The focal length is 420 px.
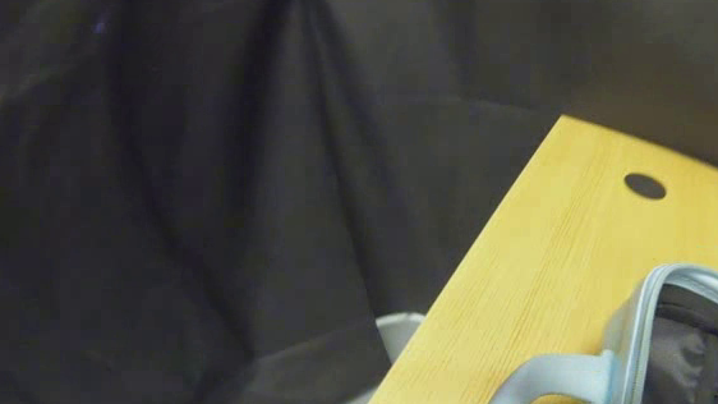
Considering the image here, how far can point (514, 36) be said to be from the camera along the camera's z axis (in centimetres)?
48.8

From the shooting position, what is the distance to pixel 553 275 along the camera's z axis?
30.8 cm

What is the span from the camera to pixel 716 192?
37.2 centimetres

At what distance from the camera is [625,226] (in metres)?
0.34

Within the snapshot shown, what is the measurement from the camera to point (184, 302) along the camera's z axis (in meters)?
0.54

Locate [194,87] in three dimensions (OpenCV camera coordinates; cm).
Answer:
(-20.5, -15.8, 44.9)

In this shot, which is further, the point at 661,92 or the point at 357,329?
the point at 357,329

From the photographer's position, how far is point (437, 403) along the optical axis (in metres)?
0.23

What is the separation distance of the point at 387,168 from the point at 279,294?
29.2cm

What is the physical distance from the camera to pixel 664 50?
37.7cm

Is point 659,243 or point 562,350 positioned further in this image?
point 659,243

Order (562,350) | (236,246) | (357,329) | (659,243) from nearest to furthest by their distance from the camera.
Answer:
(562,350), (659,243), (236,246), (357,329)

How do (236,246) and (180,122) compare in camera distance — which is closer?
(180,122)

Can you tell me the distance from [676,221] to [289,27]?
1.767 feet

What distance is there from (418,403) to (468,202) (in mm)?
510

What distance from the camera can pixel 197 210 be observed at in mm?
514

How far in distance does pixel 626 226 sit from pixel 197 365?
2.104 feet

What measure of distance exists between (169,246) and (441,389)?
0.41 m

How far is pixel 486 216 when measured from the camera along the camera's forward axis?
0.71 metres

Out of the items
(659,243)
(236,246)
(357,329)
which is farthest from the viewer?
(357,329)

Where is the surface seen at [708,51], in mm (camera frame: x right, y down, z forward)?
(394, -241, 335)

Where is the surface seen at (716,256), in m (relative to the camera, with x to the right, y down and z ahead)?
(0.353, 0.049, 0.291)

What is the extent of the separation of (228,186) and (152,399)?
0.39 metres
